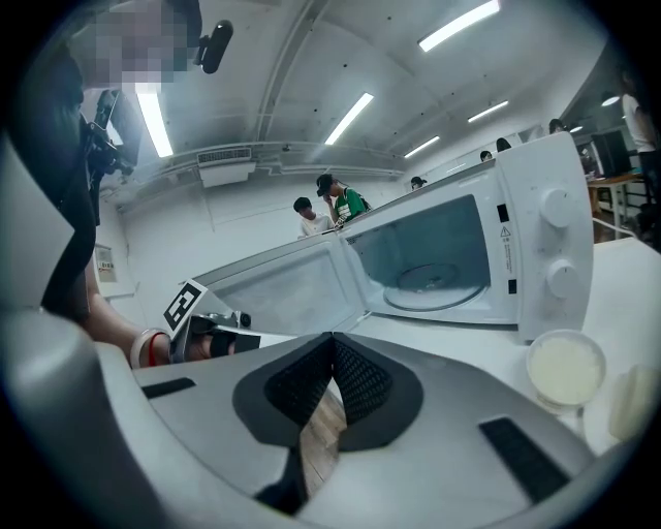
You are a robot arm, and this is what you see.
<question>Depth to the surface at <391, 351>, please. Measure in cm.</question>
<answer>Estimated at 7 centimeters.</answer>
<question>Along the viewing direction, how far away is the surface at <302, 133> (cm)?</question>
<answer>Close to 293 centimeters.</answer>
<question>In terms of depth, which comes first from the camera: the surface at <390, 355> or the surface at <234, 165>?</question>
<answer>The surface at <390, 355> is nearer the lens.</answer>
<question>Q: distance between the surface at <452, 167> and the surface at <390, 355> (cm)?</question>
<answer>About 565 centimeters.</answer>
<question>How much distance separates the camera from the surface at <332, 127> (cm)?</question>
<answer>The depth is 297 centimeters.</answer>
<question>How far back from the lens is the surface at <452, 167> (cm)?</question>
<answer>354 centimeters or so.</answer>
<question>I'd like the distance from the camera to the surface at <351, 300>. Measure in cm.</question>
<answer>Around 38 centimeters.</answer>
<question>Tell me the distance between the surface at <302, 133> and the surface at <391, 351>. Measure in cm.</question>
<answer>Around 411 centimeters.</answer>
